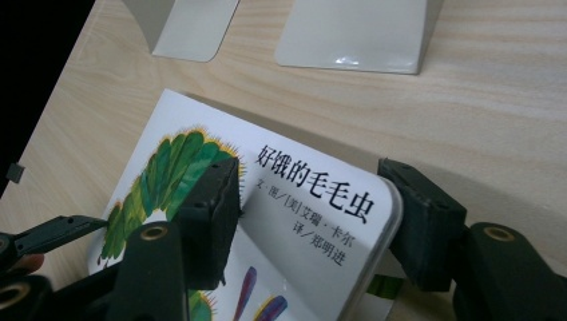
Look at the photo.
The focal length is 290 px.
Measured from the camera, the closer of the spot at pixel 357,126 and the spot at pixel 367,302 is the spot at pixel 367,302.
Of the two, the spot at pixel 302,127 and the spot at pixel 431,123, the one nearest the camera is the spot at pixel 431,123.
The spot at pixel 28,206 appears at a camera distance of 12.5 inches.
Behind the spot at pixel 253,281, at a greater camera distance, sits the spot at pixel 356,76, by 2.0 inches.
